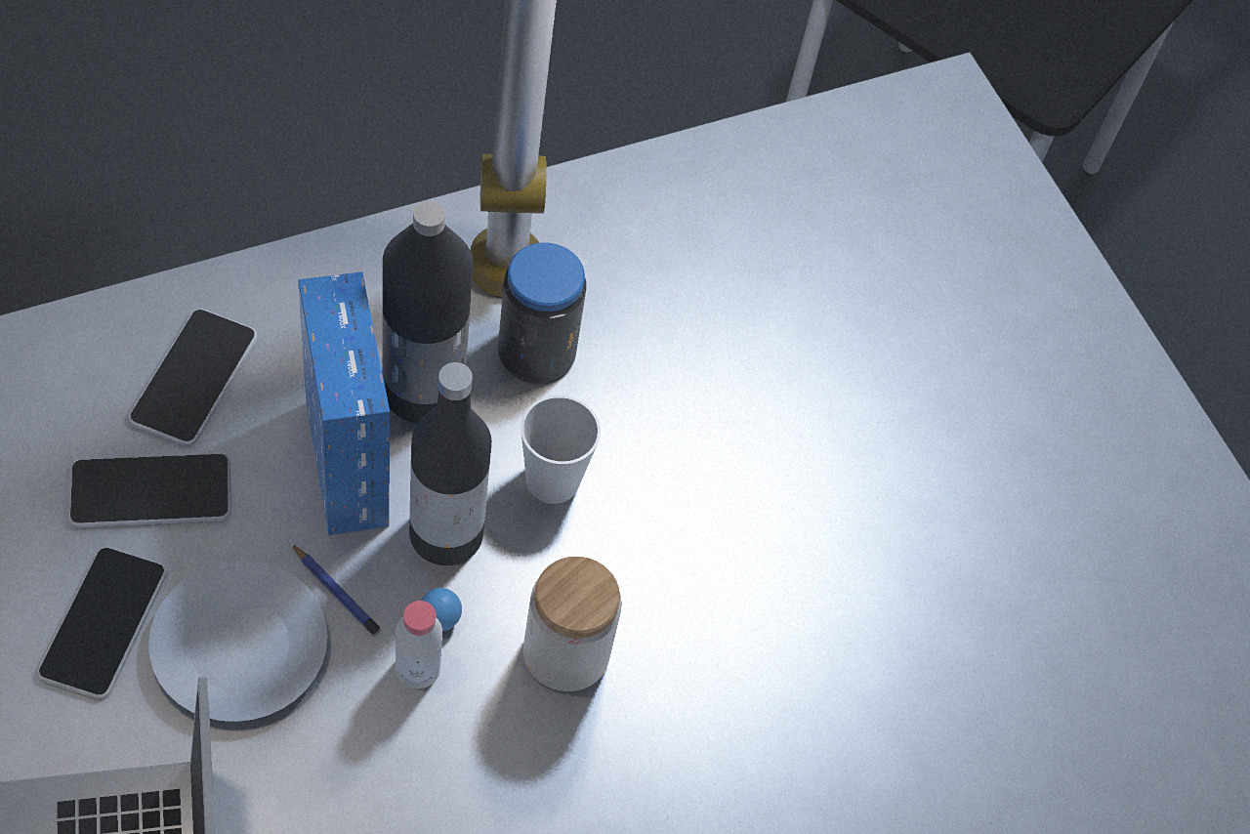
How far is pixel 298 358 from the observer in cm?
207.4

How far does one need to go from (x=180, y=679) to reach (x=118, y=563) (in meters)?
0.14

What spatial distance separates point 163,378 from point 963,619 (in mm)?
874

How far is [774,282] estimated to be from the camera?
86.35 inches

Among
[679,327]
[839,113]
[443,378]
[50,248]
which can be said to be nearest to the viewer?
[443,378]

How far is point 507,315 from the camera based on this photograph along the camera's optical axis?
79.21 inches

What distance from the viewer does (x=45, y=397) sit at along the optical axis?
201.6 cm

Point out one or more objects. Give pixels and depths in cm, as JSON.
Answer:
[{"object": "phone", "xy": [149, 490], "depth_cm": 196.4}, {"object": "bottle", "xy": [449, 474], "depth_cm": 180.5}]

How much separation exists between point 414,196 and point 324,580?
1216 millimetres

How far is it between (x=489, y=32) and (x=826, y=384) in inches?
52.49

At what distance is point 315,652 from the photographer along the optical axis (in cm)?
188.3

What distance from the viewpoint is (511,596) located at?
1.96 m

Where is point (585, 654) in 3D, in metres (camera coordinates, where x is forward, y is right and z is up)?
(1.830, -0.038, -0.226)

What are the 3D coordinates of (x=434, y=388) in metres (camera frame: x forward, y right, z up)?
(1.990, -0.197, 0.030)

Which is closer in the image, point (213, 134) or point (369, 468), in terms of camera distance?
point (369, 468)

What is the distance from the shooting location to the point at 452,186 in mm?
3054

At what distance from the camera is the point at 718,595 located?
1980mm

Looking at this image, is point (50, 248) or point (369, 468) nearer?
point (369, 468)
